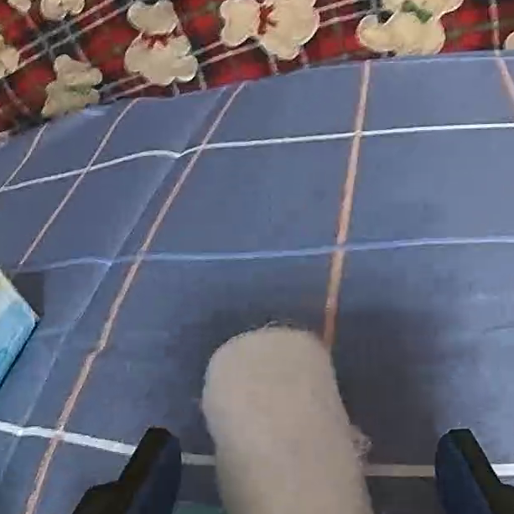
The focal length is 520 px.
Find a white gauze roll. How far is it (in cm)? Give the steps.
Position in the image: (288, 444)
Opposite edges: (221, 496), (360, 460)
Size in the image = sqrt((360 - 221)**2 + (496 - 460)**2) = 144 px
True size ~ 3.3 cm
Depth = focal length * true size / size in the image = 520 * 3.3 / 144 = 11.9 cm
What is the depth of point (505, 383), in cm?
14.3
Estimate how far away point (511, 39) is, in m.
0.305
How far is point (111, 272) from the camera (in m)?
0.222
